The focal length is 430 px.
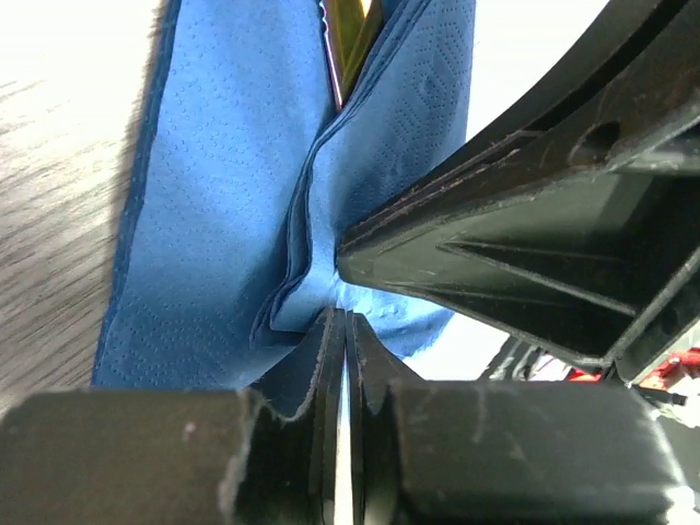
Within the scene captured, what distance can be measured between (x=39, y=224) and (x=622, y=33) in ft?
0.37

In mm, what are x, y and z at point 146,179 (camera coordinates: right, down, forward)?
(-41, -17, 84)

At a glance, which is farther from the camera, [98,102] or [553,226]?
[553,226]

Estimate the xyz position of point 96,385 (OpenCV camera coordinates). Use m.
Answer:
(-0.056, 0.027, 0.093)

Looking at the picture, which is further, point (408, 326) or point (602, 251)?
point (408, 326)

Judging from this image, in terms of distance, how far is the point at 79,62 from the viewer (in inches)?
2.71

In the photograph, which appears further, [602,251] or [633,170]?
[602,251]

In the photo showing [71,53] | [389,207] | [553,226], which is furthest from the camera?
[389,207]

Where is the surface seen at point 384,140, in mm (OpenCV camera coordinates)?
(10, -37, 127)

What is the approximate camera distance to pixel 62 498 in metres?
0.03

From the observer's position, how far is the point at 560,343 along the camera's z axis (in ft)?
0.38

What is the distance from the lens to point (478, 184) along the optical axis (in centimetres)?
9.7

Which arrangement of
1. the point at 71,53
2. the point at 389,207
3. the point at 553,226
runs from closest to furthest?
the point at 71,53 → the point at 553,226 → the point at 389,207

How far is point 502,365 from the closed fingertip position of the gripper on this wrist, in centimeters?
30.2

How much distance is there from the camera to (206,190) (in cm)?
9.5

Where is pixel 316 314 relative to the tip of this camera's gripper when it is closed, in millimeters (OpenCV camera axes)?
(-7, -3, -14)

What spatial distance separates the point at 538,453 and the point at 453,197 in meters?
0.08

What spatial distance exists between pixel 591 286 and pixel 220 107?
0.306 feet

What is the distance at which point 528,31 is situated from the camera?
0.592ft

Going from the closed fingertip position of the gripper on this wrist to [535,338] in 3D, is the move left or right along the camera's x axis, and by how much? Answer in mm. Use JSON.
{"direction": "right", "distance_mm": 55}

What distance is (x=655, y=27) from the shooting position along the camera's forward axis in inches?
3.13

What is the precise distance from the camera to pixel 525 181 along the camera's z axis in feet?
0.28

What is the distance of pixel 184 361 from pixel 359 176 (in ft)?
0.23

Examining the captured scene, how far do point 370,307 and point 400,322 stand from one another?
2.2 cm

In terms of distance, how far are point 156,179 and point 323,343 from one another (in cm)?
5.3

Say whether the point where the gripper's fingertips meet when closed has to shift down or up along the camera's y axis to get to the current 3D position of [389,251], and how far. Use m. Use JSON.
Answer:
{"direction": "up", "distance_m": 0.022}

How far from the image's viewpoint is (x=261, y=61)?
3.64 inches
